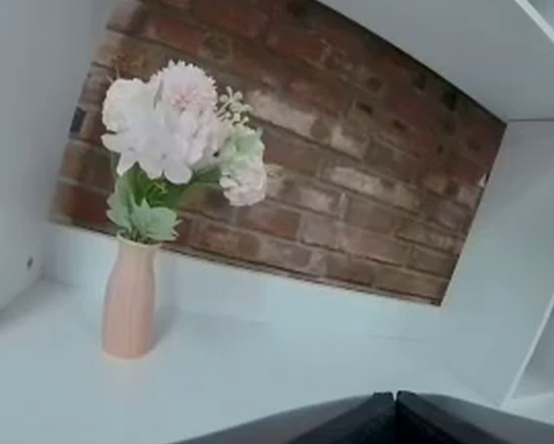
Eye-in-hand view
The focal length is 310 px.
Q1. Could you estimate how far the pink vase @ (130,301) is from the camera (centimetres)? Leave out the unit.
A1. 33.1

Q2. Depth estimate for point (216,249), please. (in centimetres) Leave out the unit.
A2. 55.8

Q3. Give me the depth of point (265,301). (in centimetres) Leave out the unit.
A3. 50.3

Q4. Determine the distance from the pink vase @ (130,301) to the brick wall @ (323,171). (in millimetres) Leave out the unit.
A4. 368

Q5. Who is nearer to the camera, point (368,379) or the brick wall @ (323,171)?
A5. point (368,379)

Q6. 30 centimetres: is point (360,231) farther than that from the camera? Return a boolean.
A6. true

